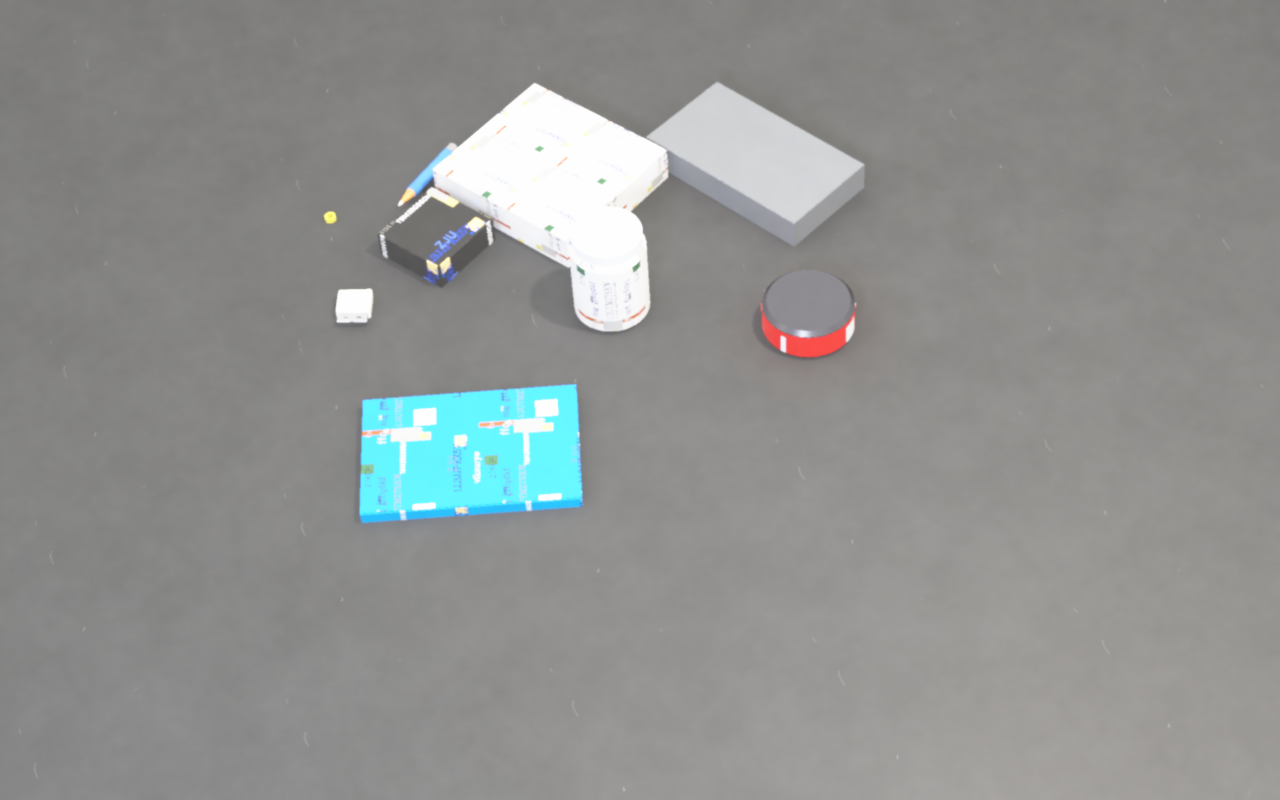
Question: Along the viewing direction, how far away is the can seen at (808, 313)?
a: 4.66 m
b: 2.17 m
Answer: b

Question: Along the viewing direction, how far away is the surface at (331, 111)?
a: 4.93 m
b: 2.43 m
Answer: b

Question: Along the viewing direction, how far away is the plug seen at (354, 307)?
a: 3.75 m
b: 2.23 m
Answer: b

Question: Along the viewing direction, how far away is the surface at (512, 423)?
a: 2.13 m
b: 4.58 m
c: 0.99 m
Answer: a

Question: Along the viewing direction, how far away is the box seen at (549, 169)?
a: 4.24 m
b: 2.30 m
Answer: b

